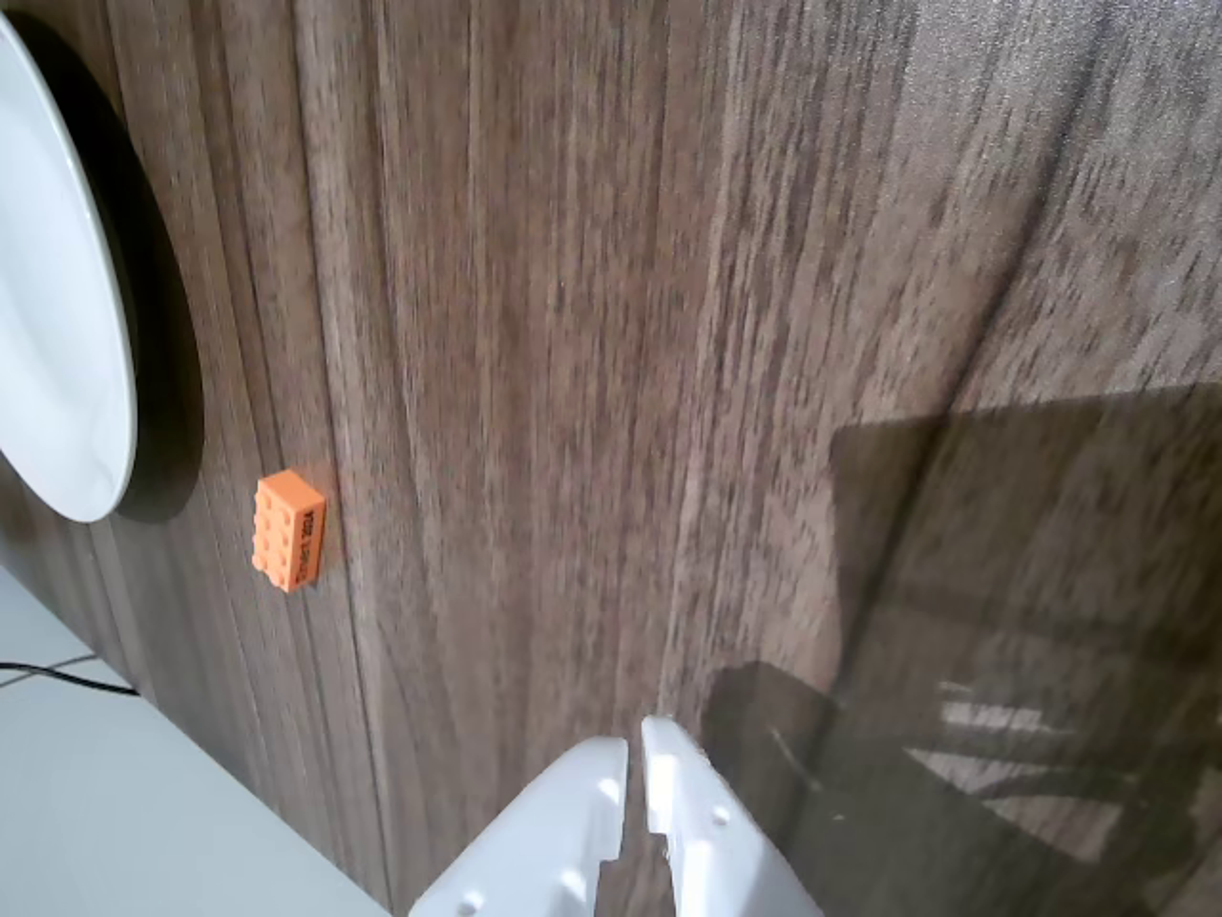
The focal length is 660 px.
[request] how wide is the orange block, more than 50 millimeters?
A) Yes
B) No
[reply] B) No
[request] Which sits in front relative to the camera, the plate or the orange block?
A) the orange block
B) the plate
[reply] A) the orange block
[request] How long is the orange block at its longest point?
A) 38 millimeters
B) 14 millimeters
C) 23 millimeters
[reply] A) 38 millimeters
